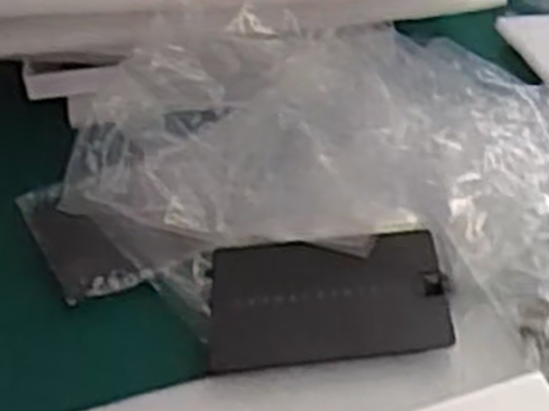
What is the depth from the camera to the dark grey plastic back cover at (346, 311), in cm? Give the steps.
Edge pixels: (208, 316), (446, 289)
Physical size across the line of sight ≈ 12.4 cm
Size in pixels = √((446 − 208)² + (316 − 289)²) = 240 px
Focal length ≈ 1070 px
Distance = focal length × physical size / size in pixels = 1070 × 12.4 / 240 = 55.3 cm
